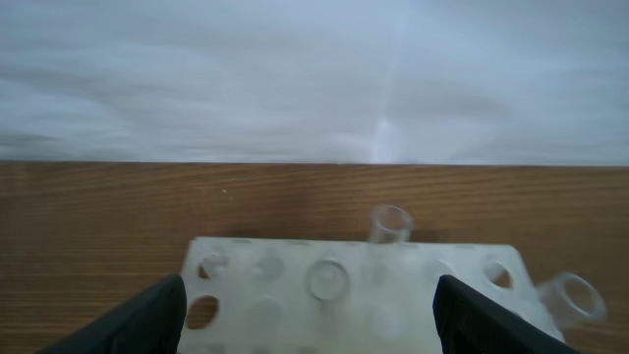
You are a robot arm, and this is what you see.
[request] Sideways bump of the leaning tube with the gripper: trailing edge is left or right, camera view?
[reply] left
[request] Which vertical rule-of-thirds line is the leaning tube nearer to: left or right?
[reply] right
